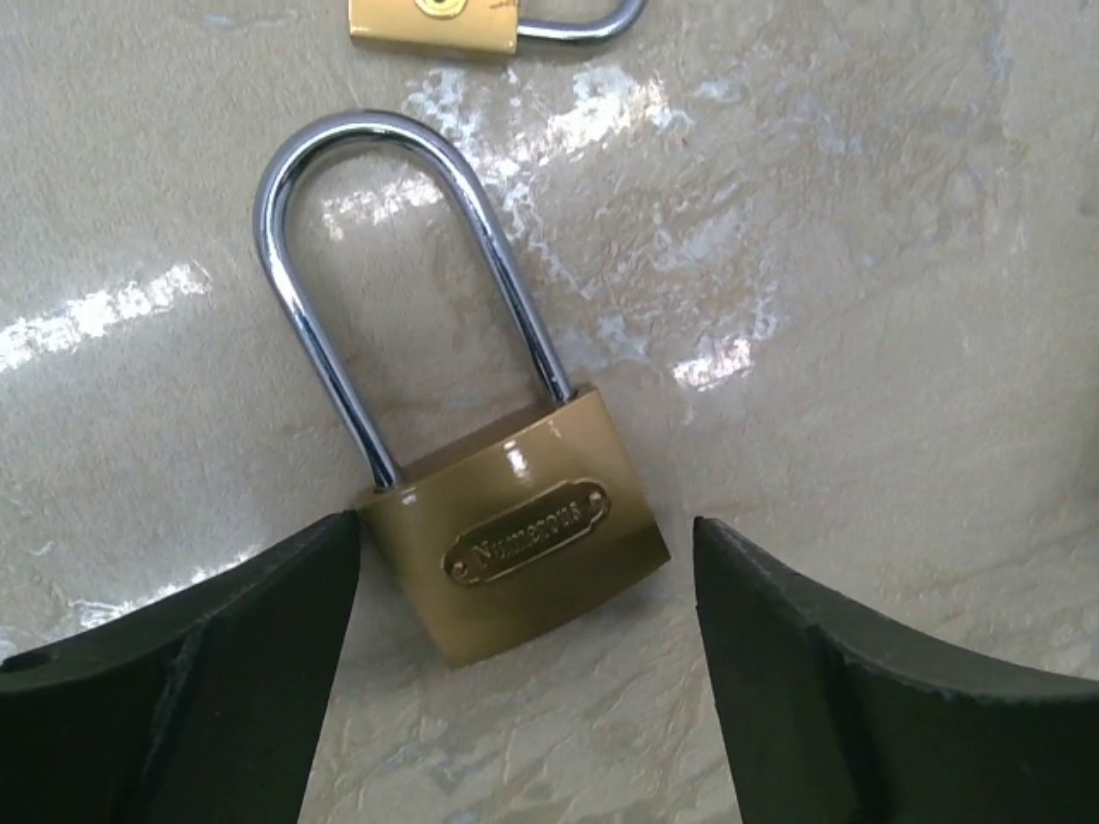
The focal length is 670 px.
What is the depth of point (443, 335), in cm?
14.6
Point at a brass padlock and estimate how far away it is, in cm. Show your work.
Position in the image: (517, 527)
Edge pixels: (314, 124), (563, 622)
Size in pixels = √((563 − 314)² + (622 − 124)²) = 557 px
Real size ≈ 11.5 cm
Distance = focal length × real size / size in pixels = 670 × 11.5 / 557 = 13.8 cm
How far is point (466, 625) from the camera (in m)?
0.146
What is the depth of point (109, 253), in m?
0.130
